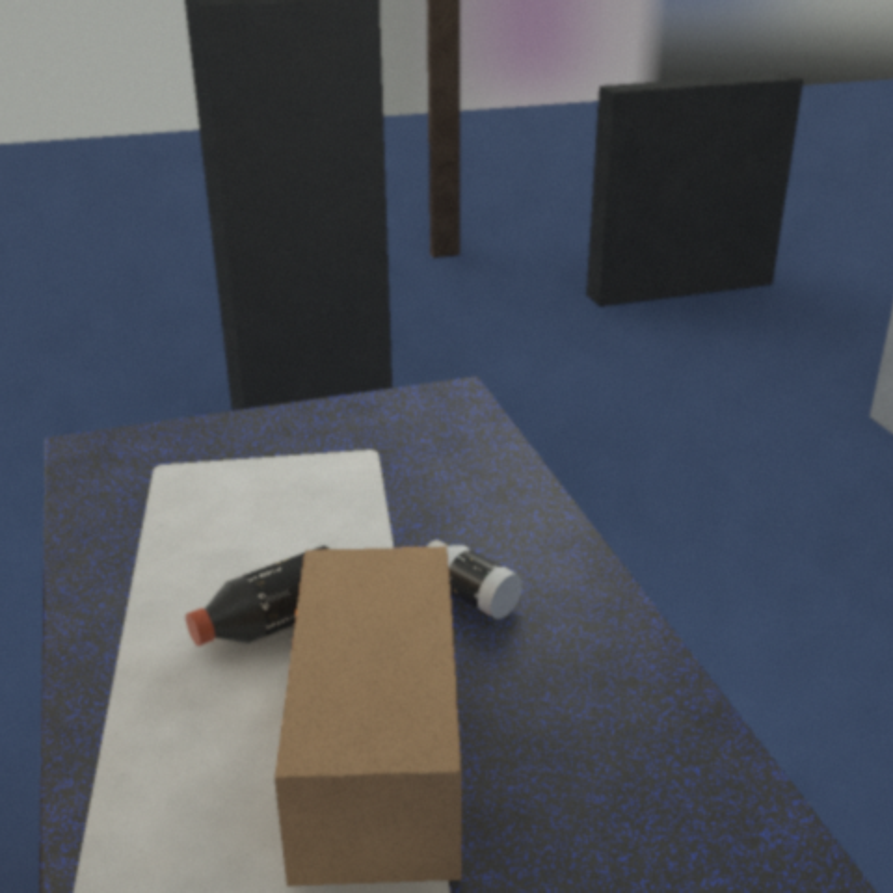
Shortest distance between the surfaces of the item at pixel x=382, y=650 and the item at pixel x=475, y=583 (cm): 4.1cm
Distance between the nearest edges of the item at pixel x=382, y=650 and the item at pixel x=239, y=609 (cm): 1.7cm
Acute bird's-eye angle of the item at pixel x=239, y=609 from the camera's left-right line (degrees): 35°
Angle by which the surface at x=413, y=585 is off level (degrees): 0°
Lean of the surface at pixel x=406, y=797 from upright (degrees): 0°
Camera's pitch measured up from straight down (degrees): 60°
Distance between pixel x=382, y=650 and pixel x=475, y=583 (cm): 19.5cm
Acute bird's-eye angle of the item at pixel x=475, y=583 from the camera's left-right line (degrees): 43°
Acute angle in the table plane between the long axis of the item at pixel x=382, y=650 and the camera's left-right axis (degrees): 88°
